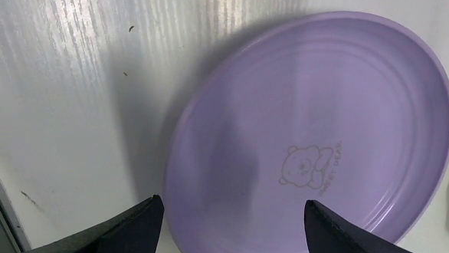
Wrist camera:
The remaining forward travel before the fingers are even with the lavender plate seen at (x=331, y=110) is 7.9 centimeters.
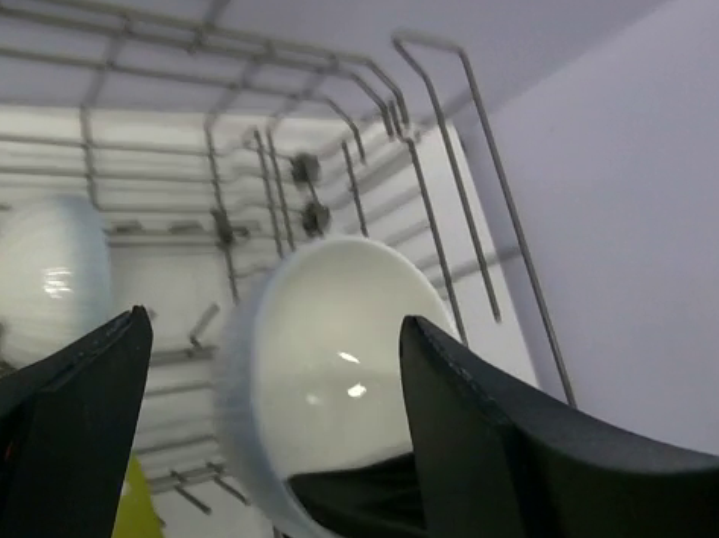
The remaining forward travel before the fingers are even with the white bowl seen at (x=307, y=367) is 4.4 centimeters.
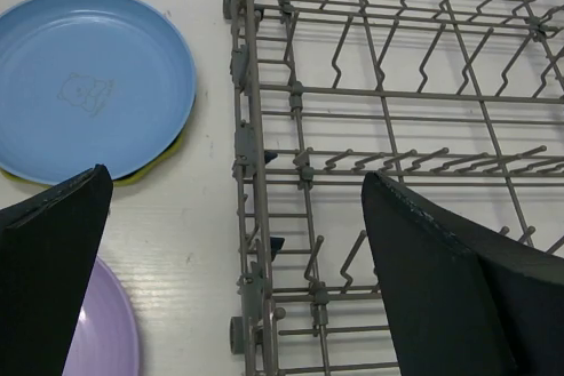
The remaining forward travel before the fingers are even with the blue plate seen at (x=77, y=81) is 22.0 centimeters.
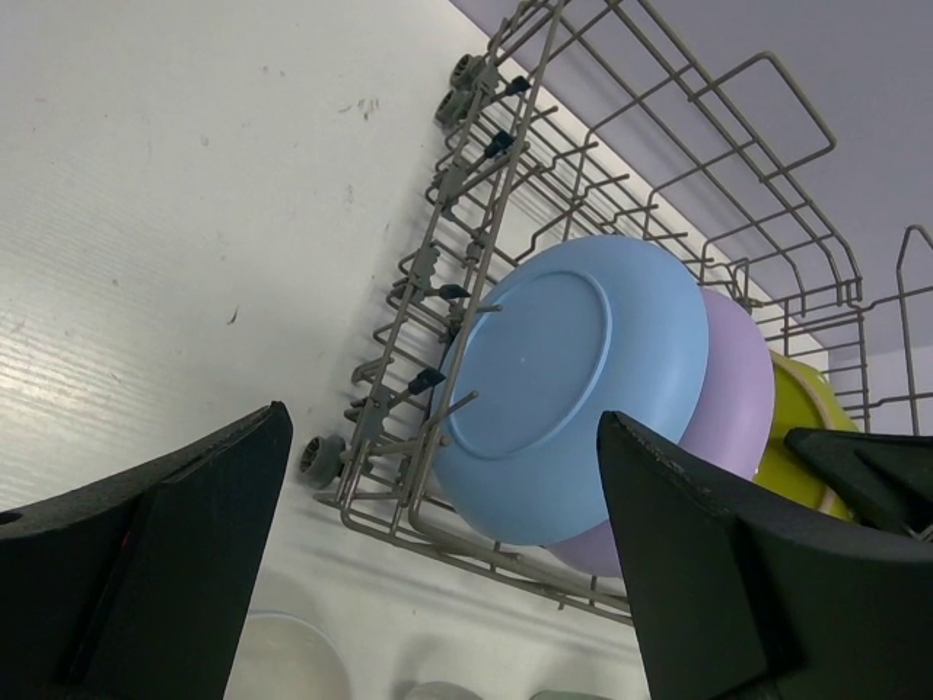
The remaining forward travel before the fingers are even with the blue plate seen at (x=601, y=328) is 11.6 centimeters.
